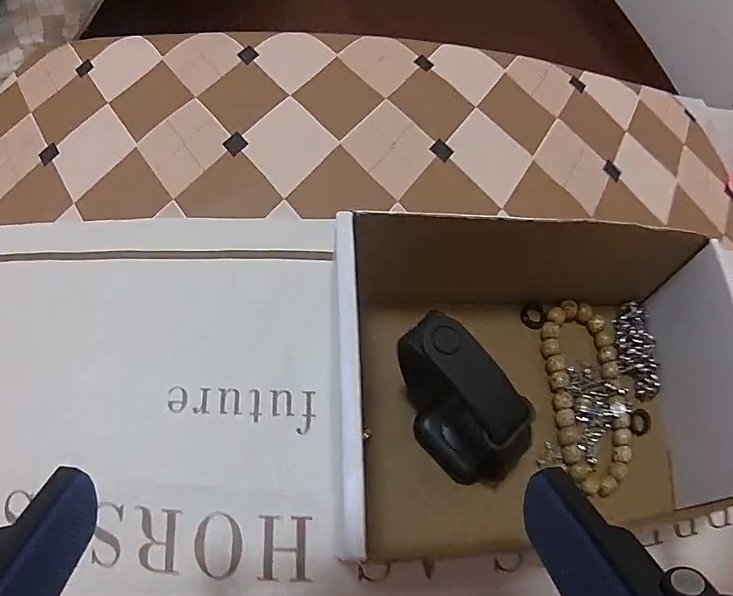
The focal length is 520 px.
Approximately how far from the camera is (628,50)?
114.6cm

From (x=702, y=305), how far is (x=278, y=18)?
1121 mm

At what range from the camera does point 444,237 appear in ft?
0.659

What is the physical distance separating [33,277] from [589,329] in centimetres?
29.4

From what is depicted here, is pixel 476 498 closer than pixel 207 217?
Yes

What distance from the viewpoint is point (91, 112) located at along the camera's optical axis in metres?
0.290

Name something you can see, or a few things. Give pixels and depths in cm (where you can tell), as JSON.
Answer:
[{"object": "black wristband", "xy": [461, 397], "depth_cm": 18.0}, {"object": "silver chain", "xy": [639, 350]}, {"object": "white cloth", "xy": [101, 354], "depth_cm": 22.2}, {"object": "open cardboard box", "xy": [347, 371], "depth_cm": 15.9}, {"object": "checkered table", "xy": [270, 125], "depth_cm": 29.5}, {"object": "wooden bead bracelet", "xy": [562, 393]}]

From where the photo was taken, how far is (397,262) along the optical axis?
214 millimetres

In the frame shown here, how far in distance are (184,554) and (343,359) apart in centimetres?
11.3

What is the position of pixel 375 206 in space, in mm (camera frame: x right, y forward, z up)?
(5, 276, 49)

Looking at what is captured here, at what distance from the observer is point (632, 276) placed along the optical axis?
0.237 m

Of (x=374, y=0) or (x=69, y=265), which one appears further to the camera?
(x=374, y=0)

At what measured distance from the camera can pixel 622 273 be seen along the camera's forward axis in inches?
9.18

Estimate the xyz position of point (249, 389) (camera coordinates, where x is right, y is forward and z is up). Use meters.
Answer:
(-0.052, 0.224, -0.041)

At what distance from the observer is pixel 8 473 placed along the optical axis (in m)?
0.189

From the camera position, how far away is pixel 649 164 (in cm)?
32.4

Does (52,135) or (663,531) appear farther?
(52,135)

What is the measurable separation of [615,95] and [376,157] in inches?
8.48
